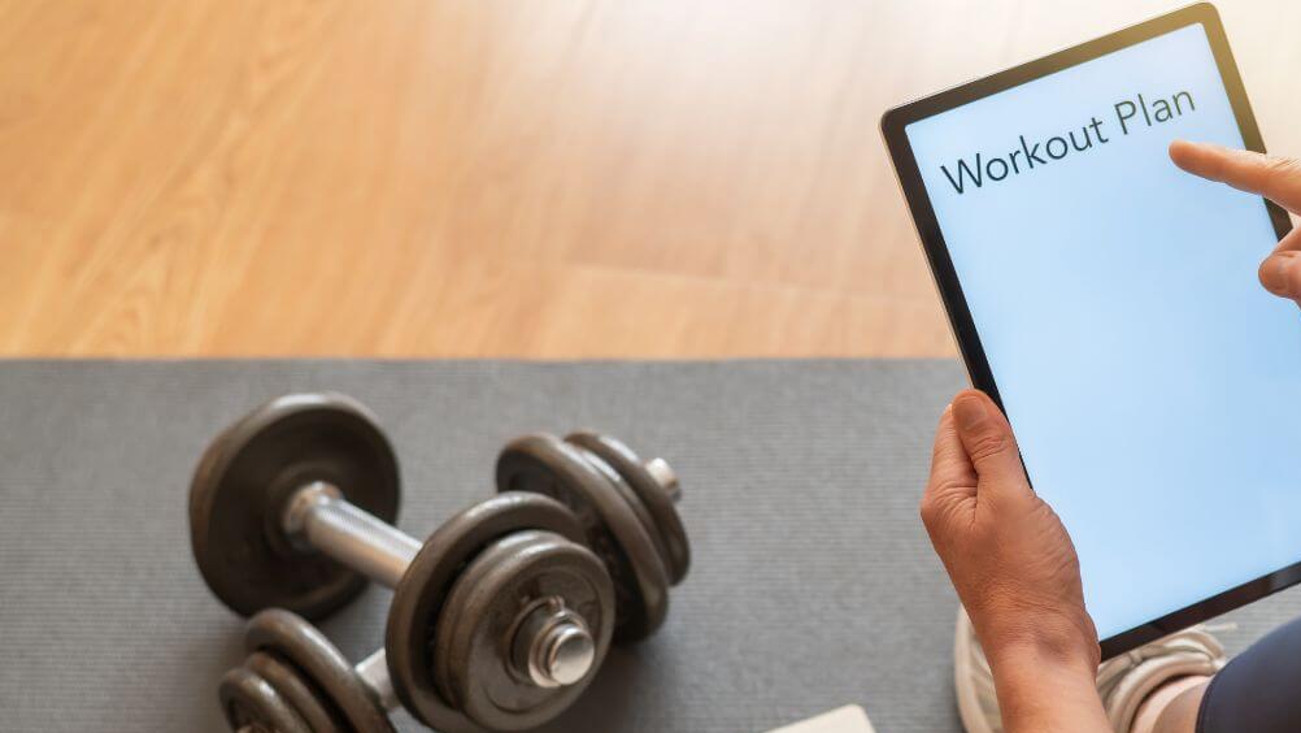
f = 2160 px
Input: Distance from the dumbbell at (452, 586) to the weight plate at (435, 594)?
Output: 0.01 m
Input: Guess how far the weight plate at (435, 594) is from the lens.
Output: 1.19 m
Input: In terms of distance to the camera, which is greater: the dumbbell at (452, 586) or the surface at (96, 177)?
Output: the surface at (96, 177)
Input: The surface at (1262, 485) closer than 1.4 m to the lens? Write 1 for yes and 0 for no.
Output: 1
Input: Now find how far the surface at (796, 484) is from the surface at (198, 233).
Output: 0.52 m
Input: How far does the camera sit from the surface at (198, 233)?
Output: 1.62 m
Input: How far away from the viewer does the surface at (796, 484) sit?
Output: 1.45 m
